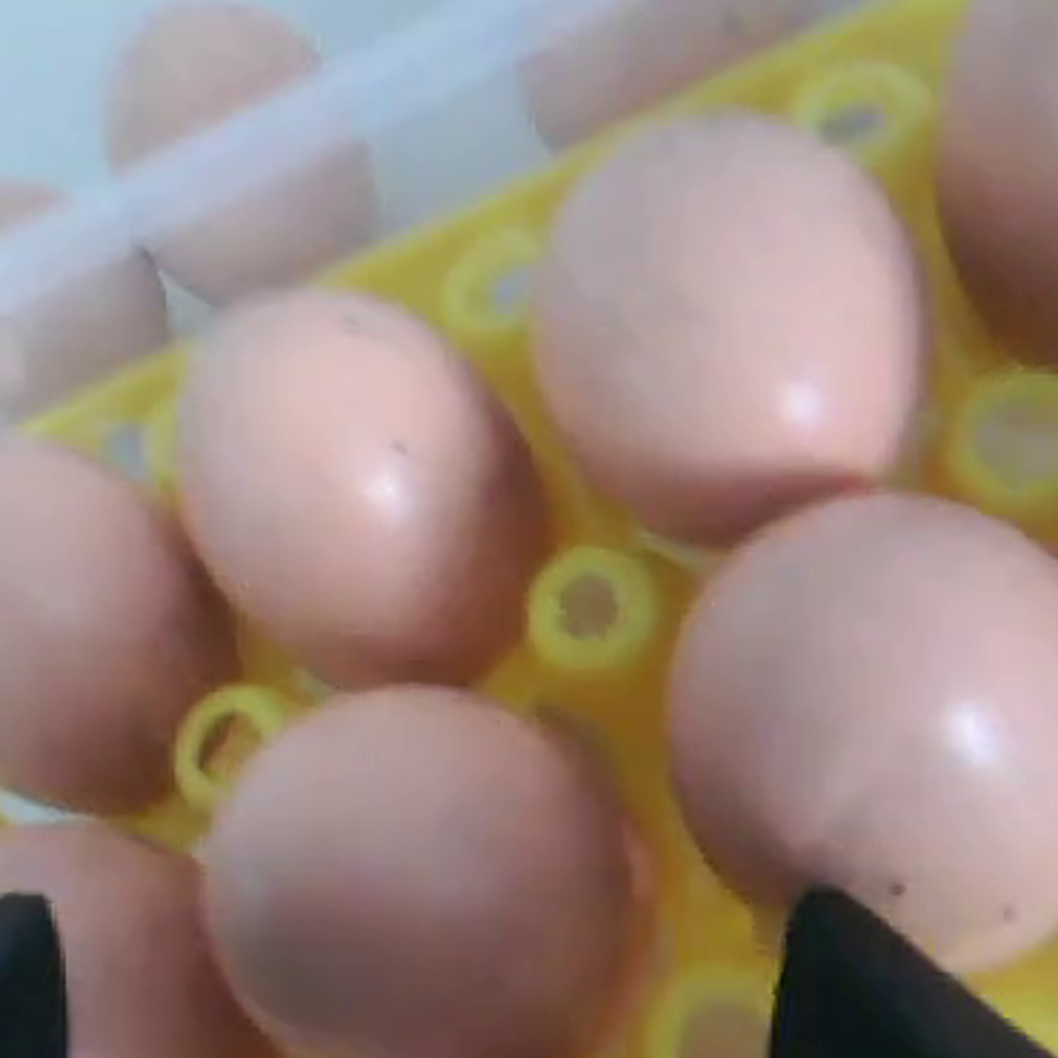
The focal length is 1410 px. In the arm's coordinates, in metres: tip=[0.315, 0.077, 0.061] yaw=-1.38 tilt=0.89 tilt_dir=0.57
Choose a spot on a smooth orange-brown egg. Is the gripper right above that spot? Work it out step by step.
Smooth orange-brown egg: at (418, 893)
Spot straight below the gripper: (456, 1008)
Offset right in the picture ≈ -0.001 m
Offset up in the picture ≈ 0.008 m
Picture right, in the arm's axes = (cos(yaw), sin(yaw)) = (cos(-1.38), sin(-1.38)) = (0.190, -0.982)
Picture up, in the arm's axes = (-sin(yaw), cos(yaw)) = (0.982, 0.190)
Move = offset right · picture right + offset up · picture up = -0.001 · (0.190, -0.982) + 0.008 · (0.982, 0.190) = (0.008, 0.003) m
Goal = tip + move = (0.315, 0.077) + (0.008, 0.003) = (0.323, 0.080) m
Distance to move = √(0.008² + 0.003²) = 0.009 m
Lined up (within 0.02 m)? 0.009 < 0.02, so yes
